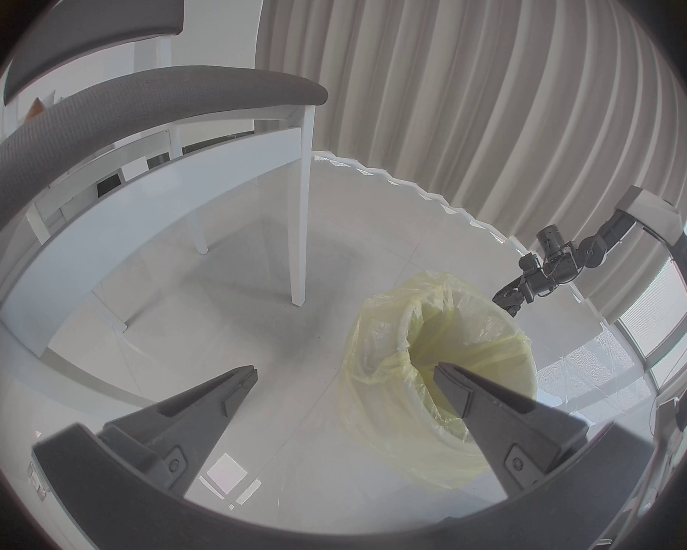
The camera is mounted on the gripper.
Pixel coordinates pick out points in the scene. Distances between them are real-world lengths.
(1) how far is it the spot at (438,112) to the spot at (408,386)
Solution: 53.0 inches.
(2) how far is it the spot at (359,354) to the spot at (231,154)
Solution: 10.2 inches.
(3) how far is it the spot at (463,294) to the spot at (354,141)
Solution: 53.9 inches.
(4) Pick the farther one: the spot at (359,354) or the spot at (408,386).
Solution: The spot at (359,354).
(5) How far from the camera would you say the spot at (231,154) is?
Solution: 5.0 inches.
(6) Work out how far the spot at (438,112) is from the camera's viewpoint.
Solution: 33.8 inches.
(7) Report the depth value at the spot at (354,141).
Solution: 48.2 inches.
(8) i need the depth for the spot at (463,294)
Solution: 10.9 inches.
